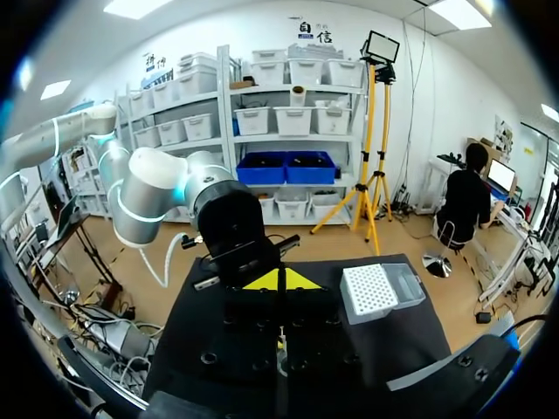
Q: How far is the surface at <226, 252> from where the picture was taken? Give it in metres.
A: 0.173 metres
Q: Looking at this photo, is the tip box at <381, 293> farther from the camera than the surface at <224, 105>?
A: No
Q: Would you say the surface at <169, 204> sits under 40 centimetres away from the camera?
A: Yes
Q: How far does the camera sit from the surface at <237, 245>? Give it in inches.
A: 6.9 inches
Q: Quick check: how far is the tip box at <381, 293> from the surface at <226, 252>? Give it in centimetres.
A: 34.5 centimetres
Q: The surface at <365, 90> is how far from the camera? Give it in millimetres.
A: 1176 millimetres
